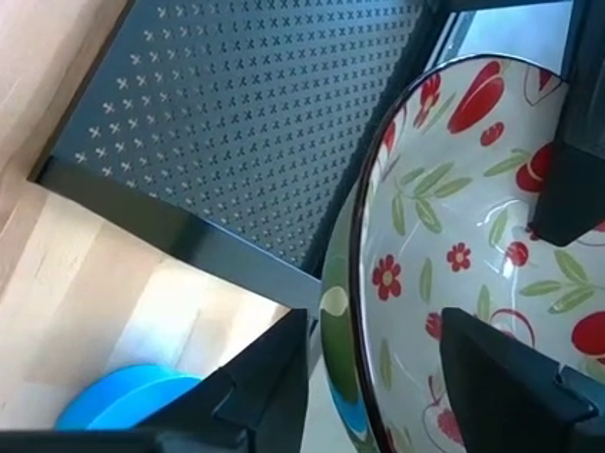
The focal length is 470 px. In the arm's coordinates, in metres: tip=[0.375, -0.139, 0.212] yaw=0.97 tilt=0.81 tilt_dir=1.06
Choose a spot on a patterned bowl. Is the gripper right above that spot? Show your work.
Patterned bowl: pixel (598, 300)
Where the gripper would land: (222, 269)
Error right in the image ≈ 0.073 m
Error up in the image ≈ -0.006 m
Image right, in the arm's axes = (cos(yaw), sin(yaw)) = (cos(0.97), sin(0.97)) = (0.565, 0.825)
Image up, in the arm's axes = (-sin(yaw), cos(yaw)) = (-0.825, 0.565)
Move = error right · image right + error up · image up = 0.073 · (0.565, 0.825) + (-0.006) · (-0.825, 0.565) = (0.046, 0.057) m
Target = tip + move = (0.375, -0.139) + (0.046, 0.057) = (0.421, -0.082) m
Distance to move = √(0.046² + 0.057²) = 0.073 m
Lined up (within 0.02 m)? 0.073 ≥ 0.02, so no
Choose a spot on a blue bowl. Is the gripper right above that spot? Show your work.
Blue bowl: pixel (125, 397)
Where the gripper would land: (222, 269)
Error right in the image ≈ 0.003 m
Error up in the image ≈ -0.107 m
Image right, in the arm's axes = (cos(yaw), sin(yaw)) = (cos(0.97), sin(0.97)) = (0.565, 0.825)
Image up, in the arm's axes = (-sin(yaw), cos(yaw)) = (-0.825, 0.565)
Move = error right · image right + error up · image up = 0.003 · (0.565, 0.825) + (-0.107) · (-0.825, 0.565) = (0.090, -0.058) m
Target = tip + move = (0.375, -0.139) + (0.090, -0.058) = (0.465, -0.197) m
Distance to move = √(0.090² + (-0.058)²) = 0.107 m
Lined up (within 0.02 m)? 0.107 ≥ 0.02, so no
